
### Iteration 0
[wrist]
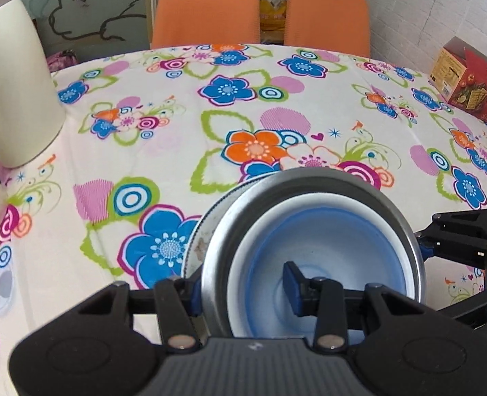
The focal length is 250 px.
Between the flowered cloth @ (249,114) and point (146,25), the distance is 127.4 cm.
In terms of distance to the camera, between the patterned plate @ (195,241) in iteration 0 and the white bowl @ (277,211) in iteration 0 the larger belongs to the patterned plate.
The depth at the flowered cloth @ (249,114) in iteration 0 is 30.5 cm.

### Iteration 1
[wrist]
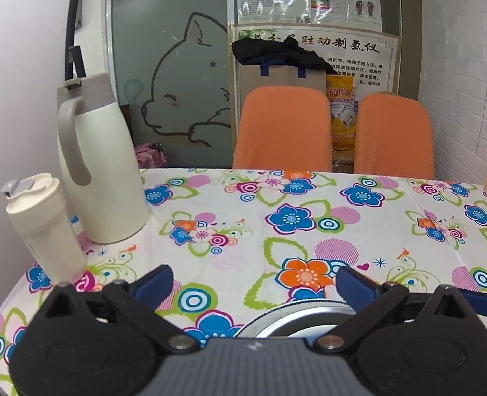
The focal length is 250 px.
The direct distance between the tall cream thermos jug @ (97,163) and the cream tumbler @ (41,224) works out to 11.6 cm.
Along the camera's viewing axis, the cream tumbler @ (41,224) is 22.8 cm out.
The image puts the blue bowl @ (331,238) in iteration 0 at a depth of 14.6 cm.

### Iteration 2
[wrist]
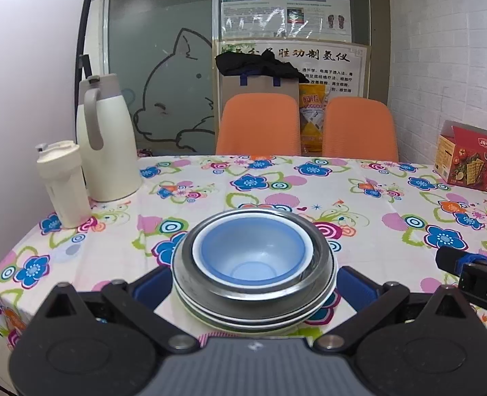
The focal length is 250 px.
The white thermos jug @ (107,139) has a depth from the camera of 42.7 cm.
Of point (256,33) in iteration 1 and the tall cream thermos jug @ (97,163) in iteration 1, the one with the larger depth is point (256,33) in iteration 1.
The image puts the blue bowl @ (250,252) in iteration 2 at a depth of 28.3 cm.
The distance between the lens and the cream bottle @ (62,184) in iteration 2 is 35.0 cm.
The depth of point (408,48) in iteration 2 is 95.1 cm.
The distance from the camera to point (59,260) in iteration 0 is 18.2 cm.
